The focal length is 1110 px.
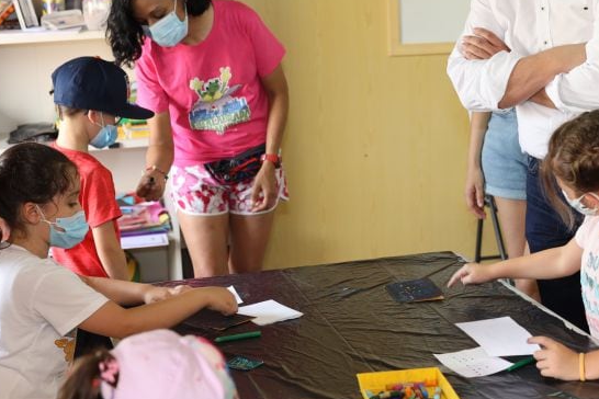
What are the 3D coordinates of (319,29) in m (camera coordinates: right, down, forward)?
(0.09, -0.71, 4.67)

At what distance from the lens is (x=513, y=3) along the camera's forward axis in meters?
2.77

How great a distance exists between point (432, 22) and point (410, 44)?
0.13 m

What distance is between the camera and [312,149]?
476 centimetres

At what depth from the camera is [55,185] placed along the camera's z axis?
2.36 meters

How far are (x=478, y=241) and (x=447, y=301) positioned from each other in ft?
7.09

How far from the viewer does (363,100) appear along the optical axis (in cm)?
476

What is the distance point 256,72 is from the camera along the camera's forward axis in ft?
11.8

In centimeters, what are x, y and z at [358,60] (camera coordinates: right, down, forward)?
(25, -59, 471)

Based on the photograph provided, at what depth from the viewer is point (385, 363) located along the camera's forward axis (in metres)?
2.17

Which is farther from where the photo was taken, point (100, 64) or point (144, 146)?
point (144, 146)

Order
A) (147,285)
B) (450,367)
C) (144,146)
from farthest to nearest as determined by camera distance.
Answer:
(144,146) → (147,285) → (450,367)

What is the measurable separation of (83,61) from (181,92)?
0.49m

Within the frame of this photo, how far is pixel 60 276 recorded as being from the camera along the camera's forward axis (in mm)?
2280

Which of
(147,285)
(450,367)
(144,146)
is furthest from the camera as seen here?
(144,146)

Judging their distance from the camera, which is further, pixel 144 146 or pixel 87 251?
pixel 144 146

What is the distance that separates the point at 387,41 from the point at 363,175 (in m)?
0.59

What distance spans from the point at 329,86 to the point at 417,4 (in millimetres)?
504

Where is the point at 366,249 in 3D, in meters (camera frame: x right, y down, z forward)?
(0.30, 0.22, 4.89)

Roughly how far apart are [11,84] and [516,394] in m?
3.04

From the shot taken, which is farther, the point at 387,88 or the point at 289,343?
the point at 387,88

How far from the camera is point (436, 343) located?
2.26m

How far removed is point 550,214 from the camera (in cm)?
276
